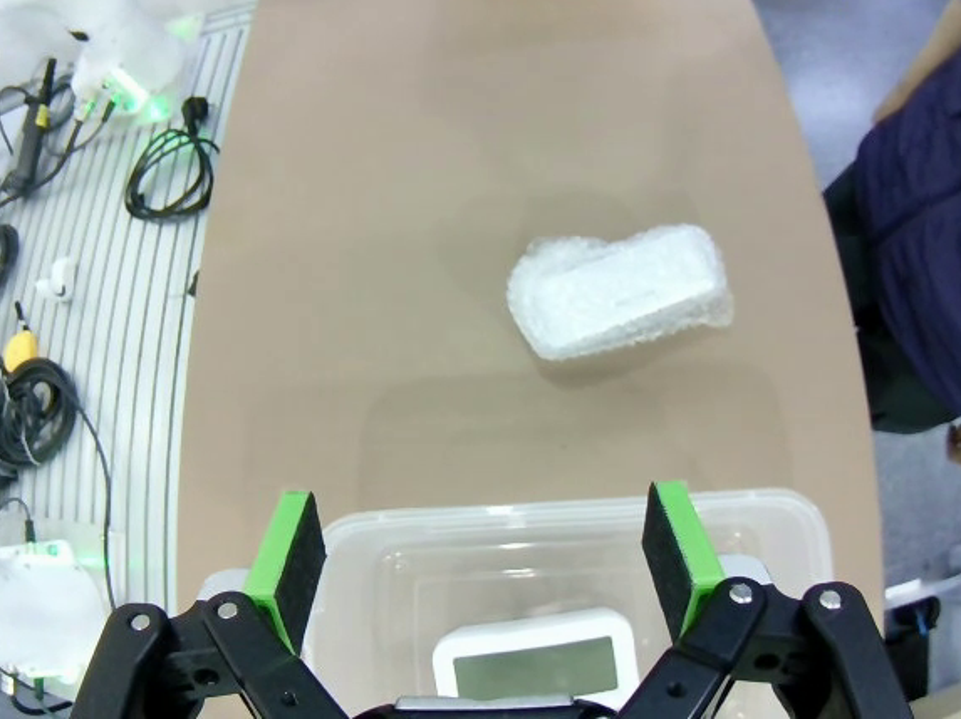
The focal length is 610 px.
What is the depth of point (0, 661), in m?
0.422
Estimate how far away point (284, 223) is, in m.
0.560
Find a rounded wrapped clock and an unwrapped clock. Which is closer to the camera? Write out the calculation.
Rounded wrapped clock: pixel (623, 292), depth ~ 40.9 cm
Unwrapped clock: pixel (535, 659), depth ~ 36.9 cm
Compare the depths: 36.9 < 40.9
Closer to the camera: unwrapped clock
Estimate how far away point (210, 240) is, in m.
0.568
